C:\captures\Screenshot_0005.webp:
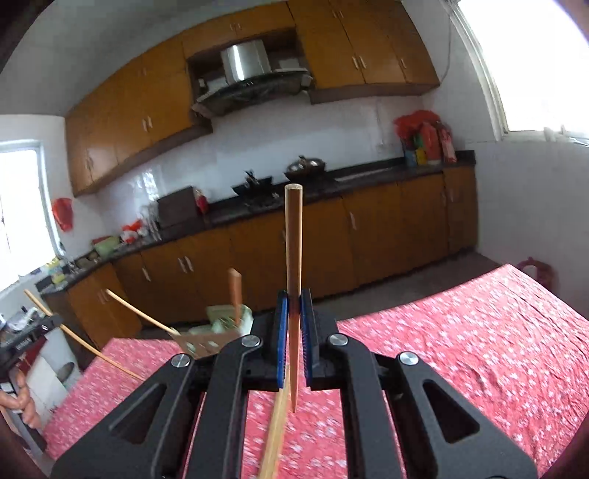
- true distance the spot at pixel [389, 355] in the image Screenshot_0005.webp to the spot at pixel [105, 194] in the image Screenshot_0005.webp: 281cm
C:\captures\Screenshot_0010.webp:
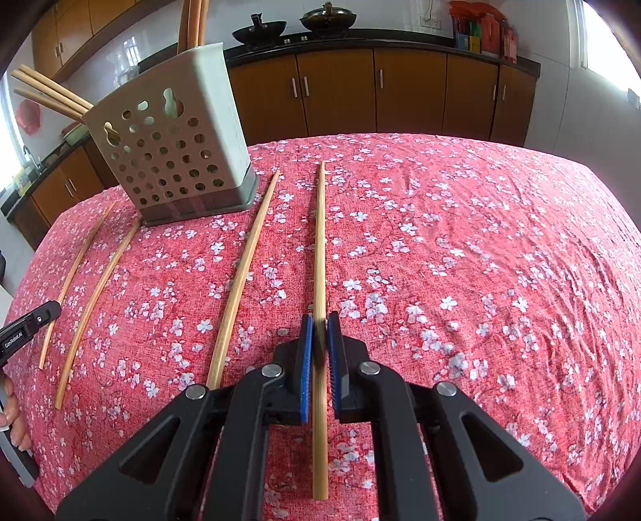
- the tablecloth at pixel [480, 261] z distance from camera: 15cm
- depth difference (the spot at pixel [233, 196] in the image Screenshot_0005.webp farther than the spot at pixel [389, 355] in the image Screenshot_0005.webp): 157cm
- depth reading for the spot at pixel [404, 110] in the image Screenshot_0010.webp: 111cm
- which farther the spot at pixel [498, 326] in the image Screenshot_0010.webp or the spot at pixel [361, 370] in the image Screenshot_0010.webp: The spot at pixel [498, 326] in the image Screenshot_0010.webp
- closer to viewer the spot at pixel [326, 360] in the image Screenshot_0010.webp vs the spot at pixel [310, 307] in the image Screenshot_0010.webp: The spot at pixel [326, 360] in the image Screenshot_0010.webp
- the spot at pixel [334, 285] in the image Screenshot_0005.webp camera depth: 155cm
